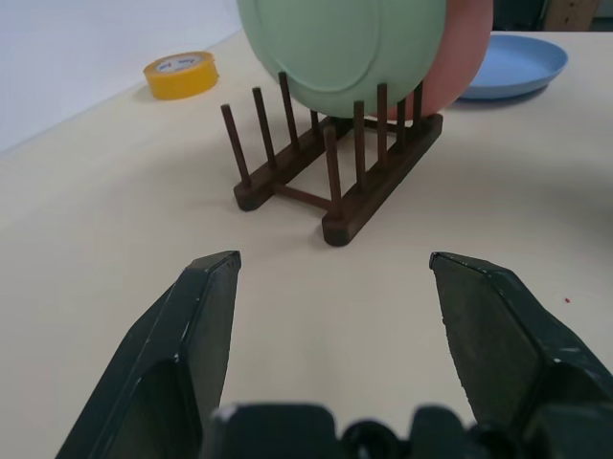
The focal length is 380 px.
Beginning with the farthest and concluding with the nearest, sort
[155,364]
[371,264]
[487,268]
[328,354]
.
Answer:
[371,264], [328,354], [487,268], [155,364]

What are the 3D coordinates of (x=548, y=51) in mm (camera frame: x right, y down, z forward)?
(289, -218, 445)

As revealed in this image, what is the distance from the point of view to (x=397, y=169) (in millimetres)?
310

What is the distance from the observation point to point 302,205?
311mm

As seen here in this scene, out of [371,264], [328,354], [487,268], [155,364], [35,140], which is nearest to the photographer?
[155,364]

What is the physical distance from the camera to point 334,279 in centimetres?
24.7

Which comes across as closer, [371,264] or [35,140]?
[371,264]

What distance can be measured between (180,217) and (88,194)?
11.8cm

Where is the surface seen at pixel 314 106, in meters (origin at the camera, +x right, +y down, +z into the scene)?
(0.008, -0.104, 0.310)

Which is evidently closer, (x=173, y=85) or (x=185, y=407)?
(x=185, y=407)

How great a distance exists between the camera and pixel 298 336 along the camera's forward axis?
216 millimetres

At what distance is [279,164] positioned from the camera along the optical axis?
0.329 metres

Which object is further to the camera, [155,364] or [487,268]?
[487,268]

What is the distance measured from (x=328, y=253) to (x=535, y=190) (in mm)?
169

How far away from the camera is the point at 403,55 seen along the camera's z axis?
0.825 feet

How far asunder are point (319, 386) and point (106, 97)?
1.874 ft

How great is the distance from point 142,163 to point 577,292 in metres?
0.390

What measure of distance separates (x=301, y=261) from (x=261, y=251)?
32 mm

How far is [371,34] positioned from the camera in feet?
0.824

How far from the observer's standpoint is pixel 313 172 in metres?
0.346

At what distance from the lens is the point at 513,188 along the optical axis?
0.294 metres

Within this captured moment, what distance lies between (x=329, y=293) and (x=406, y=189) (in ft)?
0.399

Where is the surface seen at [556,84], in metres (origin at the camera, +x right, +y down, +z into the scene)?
(0.279, -0.165, 0.414)
